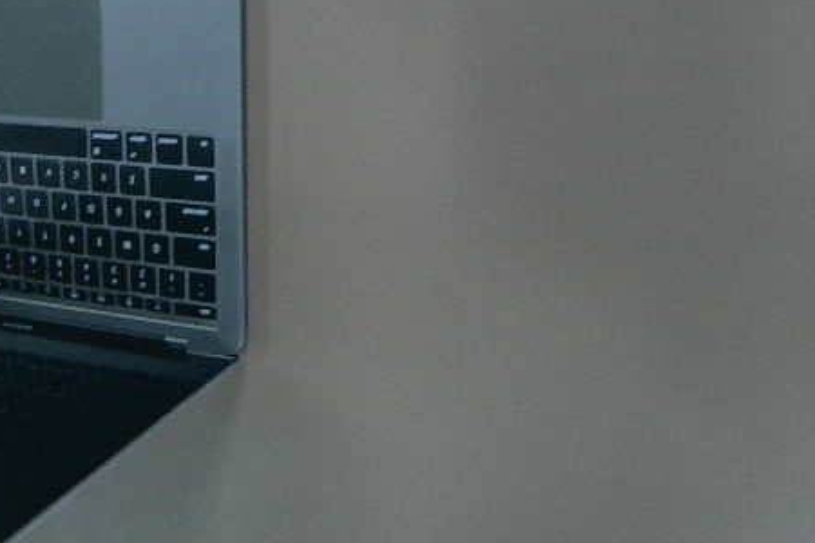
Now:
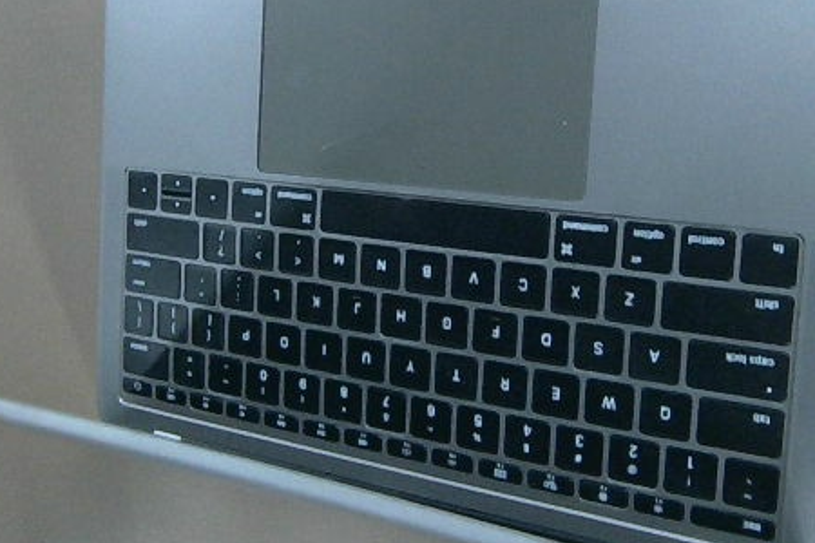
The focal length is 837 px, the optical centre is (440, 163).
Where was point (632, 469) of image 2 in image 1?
[143, 284]
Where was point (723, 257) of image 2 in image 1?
[177, 151]
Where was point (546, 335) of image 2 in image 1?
[91, 205]
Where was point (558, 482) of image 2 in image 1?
[106, 297]
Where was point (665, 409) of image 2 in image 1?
[156, 246]
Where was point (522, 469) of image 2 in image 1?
[86, 291]
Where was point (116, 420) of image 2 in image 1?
out of view
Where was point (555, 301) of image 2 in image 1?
[93, 184]
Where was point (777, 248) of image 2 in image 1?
[203, 144]
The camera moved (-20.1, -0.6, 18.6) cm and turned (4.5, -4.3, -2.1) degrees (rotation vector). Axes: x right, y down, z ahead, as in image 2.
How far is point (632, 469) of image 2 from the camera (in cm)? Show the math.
In image 1: (143, 284)
Lens distortion: small
With the camera's turn undone = (143, 284) rotated by (-4.5, 4.3, 2.1) degrees = (203, 339)
Shift in x = 203 - 632 = -429 px
Pixels from centre = 203 - 440 = -237 px
Depth = (focal length * move right - pixels from centre * move ahead) / shift = (837 * (-20.1) - (-237) * 18.6) / (-429) = (-16823.7 - (-4408.2)) / (-429) = -12415.5 / (-429) = 28.9 cm
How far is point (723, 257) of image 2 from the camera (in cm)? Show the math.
In image 1: (177, 151)
Lens distortion: small
With the camera's turn undone = (177, 151) rotated by (-4.5, 4.3, 2.1) degrees = (244, 208)
Shift in x = 244 - 723 = -479 px
Pixels from centre = 244 - 440 = -196 px
Depth = (focal length * move right - pixels from centre * move ahead) / shift = (837 * (-20.1) - (-196) * 18.6) / (-479) = (-16823.7 - (-3645.6)) / (-479) = -13178.1 / (-479) = 27.5 cm
